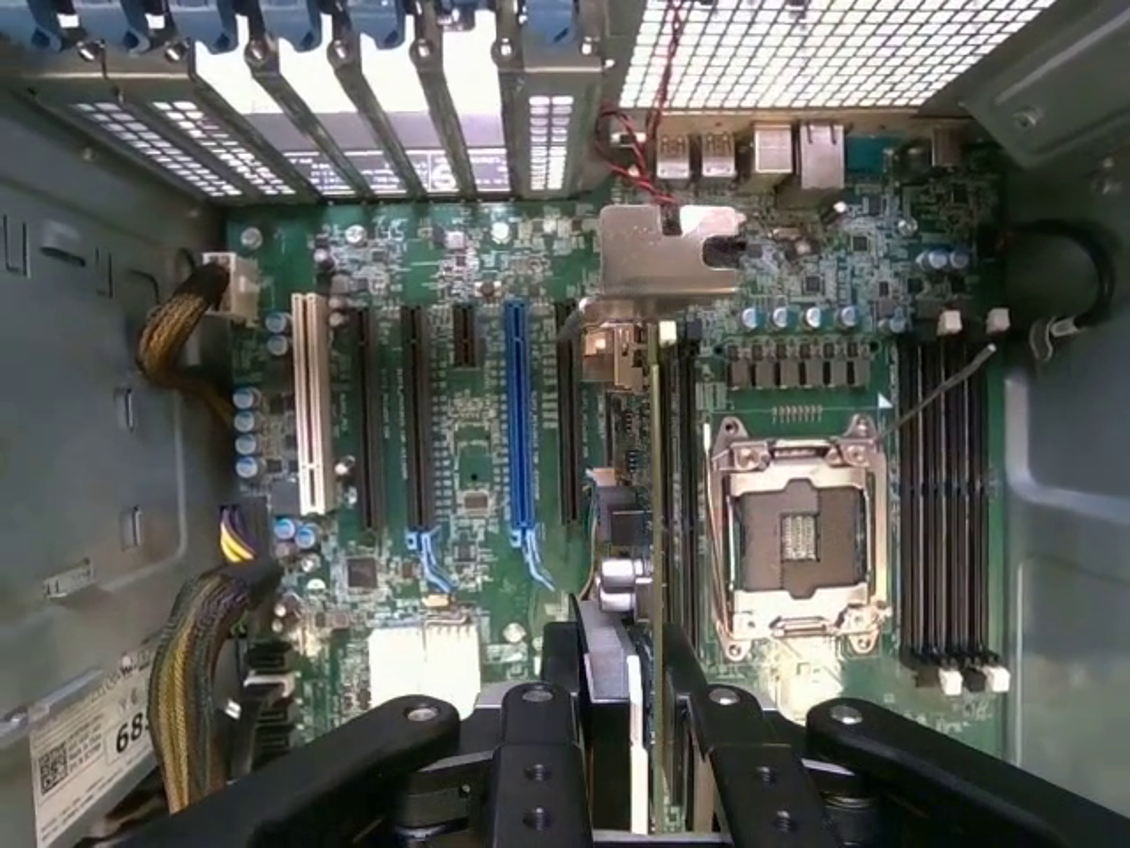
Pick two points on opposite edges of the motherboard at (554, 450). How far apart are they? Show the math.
Physical size ≈ 31.7 cm
Edge pixels: (237, 456), (1002, 443)
Size in pixels = √((1002 − 237)² + (456 − 443)²) = 765 px
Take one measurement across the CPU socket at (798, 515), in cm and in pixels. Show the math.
Physical size ≈ 8.2 cm
Edge pixels: (797, 439), (800, 635)
Size in pixels = √((800 − 797)² + (635 − 439)²) = 196 px
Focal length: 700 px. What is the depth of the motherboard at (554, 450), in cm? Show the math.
Depth = focal length × physical size / size in pixels = 700 × 31.7 / 765 = 29.0 cm
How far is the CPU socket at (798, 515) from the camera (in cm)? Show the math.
Depth = focal length × physical size / size in pixels = 700 × 8.2 / 196 = 29.3 cm
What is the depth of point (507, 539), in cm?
28.6
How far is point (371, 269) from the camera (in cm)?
27.9
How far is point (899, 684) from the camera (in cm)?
29.7
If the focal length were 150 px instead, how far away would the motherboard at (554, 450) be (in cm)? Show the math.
Depth = focal length × physical size / size in pixels = 150 × 31.7 / 765 = 6.2 cm
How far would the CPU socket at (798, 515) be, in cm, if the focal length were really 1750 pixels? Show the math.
Depth = focal length × physical size / size in pixels = 1750 × 8.2 / 196 = 73.2 cm
